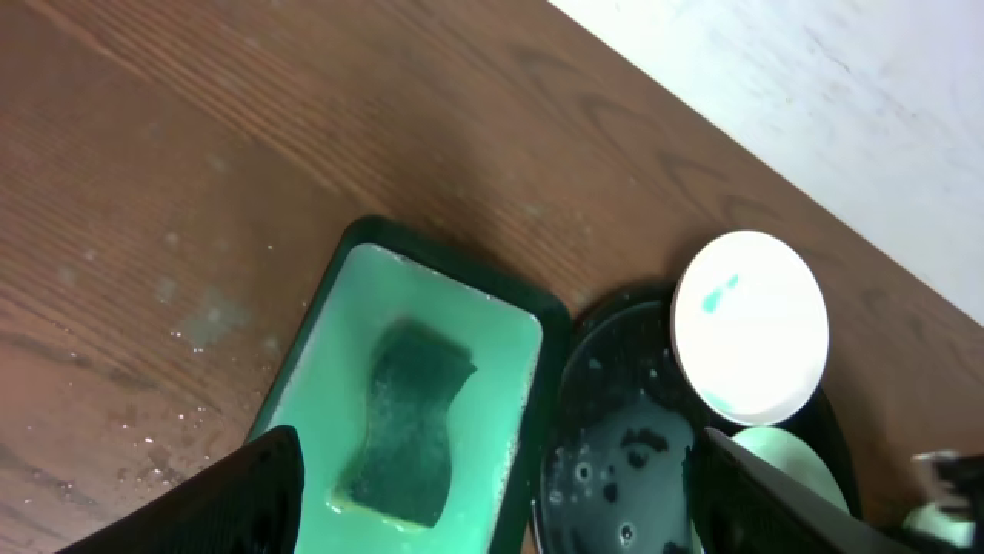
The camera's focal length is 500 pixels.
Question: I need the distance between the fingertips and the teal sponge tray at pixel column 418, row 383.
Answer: 277 mm

